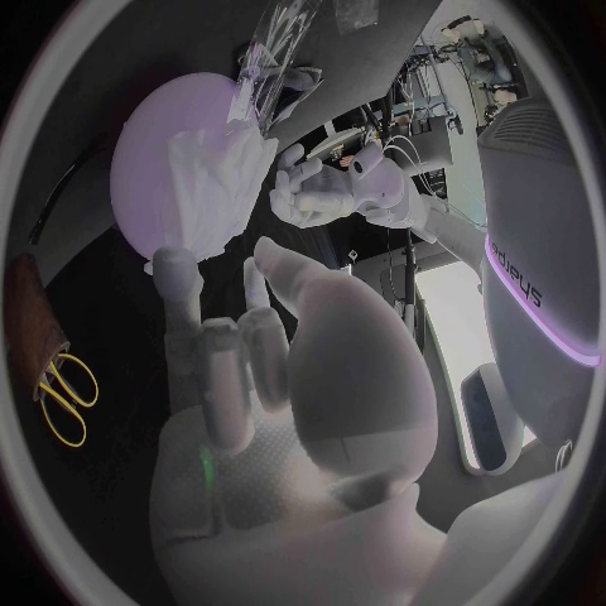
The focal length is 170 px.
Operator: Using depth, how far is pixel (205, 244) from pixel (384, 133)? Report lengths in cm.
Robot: 79.2 cm.
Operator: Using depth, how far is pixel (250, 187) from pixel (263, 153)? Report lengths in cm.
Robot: 3.0 cm.
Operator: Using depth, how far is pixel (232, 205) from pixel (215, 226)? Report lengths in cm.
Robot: 2.4 cm.
